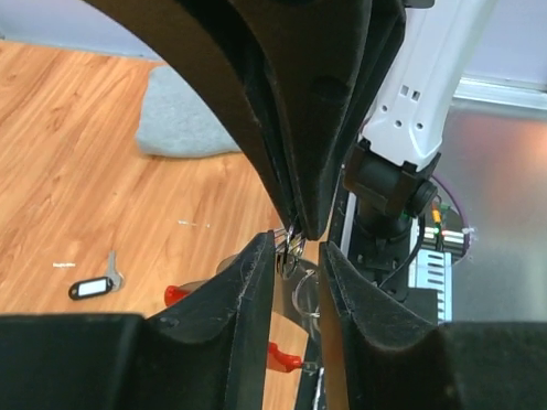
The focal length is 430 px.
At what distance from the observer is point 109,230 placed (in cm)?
53.9

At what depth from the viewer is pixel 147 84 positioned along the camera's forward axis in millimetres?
691

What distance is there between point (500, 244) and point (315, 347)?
10.11 inches

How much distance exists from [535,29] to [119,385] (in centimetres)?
72.1

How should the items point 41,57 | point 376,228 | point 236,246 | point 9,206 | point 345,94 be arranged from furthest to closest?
1. point 41,57
2. point 9,206
3. point 236,246
4. point 376,228
5. point 345,94

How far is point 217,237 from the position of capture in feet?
1.73

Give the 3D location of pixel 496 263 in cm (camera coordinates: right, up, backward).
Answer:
(26.2, -6.9, -49.2)

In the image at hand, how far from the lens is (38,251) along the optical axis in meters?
0.53

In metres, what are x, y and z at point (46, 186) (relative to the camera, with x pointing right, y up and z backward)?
(-0.300, 0.024, -0.582)

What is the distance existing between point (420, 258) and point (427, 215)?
5.7cm

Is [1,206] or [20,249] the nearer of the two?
[20,249]

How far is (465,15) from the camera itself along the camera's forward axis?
0.969ft

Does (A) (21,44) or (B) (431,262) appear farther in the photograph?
(A) (21,44)

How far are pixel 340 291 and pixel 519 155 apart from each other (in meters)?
0.60

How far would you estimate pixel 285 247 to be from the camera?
15.3cm

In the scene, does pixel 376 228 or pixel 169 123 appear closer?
pixel 376 228

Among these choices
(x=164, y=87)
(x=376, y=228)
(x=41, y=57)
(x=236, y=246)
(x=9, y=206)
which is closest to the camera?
(x=376, y=228)

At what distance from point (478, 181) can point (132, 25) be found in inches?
22.39

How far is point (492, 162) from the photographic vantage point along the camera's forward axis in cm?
57.8

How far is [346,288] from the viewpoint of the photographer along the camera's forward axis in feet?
0.32

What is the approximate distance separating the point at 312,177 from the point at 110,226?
472 millimetres

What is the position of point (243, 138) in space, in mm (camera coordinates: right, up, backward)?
(-8, 17, -113)

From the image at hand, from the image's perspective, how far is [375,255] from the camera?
19.52 inches
